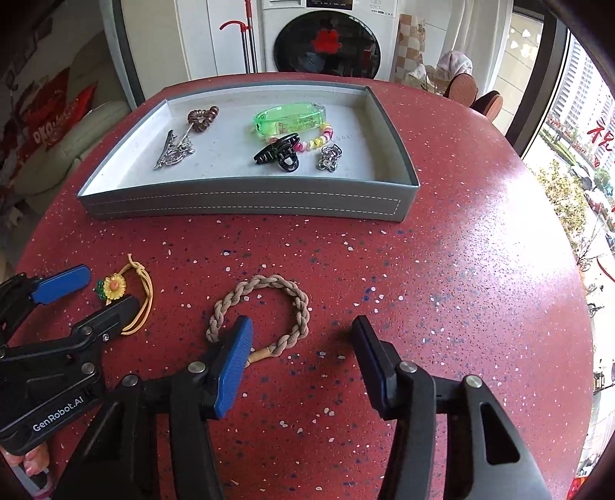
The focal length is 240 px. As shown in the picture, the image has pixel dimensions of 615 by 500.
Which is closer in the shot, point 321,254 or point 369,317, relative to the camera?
point 369,317

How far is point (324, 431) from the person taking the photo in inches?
3.90

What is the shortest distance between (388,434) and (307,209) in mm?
150

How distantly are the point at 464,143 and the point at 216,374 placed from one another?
0.371m

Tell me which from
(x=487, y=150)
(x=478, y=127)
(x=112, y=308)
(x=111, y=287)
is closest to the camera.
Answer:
(x=112, y=308)

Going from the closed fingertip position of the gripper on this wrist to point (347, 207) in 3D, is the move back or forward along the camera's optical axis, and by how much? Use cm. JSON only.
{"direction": "forward", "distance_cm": 2.6}

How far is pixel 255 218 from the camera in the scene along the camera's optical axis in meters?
0.166

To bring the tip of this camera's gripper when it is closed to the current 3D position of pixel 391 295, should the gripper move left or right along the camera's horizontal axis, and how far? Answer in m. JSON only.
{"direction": "right", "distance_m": 0.054}

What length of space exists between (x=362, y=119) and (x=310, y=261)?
20.7 cm

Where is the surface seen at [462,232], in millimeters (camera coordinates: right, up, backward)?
(135, 25, -162)

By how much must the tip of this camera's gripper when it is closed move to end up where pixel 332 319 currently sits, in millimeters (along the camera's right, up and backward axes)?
(17, 4, -1)

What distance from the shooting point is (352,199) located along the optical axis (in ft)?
0.481

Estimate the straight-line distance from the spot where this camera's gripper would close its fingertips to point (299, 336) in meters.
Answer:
0.009

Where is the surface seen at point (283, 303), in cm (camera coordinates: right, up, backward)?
(-1.0, -2.3, -13.5)

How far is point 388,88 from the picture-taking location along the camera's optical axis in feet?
1.080

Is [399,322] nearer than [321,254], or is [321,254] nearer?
[399,322]

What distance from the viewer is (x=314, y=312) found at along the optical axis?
132 millimetres

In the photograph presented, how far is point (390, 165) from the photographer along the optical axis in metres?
0.179

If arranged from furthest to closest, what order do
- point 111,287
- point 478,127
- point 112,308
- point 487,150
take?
point 478,127, point 487,150, point 111,287, point 112,308

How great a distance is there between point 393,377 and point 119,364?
0.521 feet

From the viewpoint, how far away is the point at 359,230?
0.161 metres

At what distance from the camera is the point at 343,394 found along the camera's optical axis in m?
0.109

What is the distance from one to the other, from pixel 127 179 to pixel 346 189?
0.234m

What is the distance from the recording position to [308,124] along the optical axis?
0.621ft

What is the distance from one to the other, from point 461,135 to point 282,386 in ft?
1.258

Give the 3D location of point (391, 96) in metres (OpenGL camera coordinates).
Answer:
(0.152, 0.280, -0.305)

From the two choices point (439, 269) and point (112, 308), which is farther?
point (439, 269)
